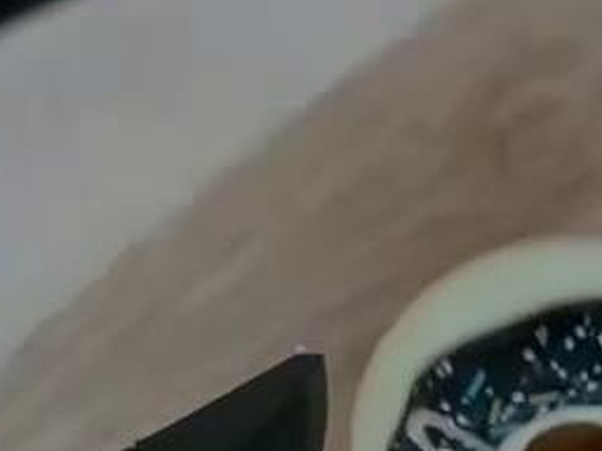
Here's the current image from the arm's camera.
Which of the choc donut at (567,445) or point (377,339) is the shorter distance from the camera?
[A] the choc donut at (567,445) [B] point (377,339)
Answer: A
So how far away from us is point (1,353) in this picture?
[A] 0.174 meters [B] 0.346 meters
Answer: A
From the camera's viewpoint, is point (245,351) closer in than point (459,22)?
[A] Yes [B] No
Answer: B
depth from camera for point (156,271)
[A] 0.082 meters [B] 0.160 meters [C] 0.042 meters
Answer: B
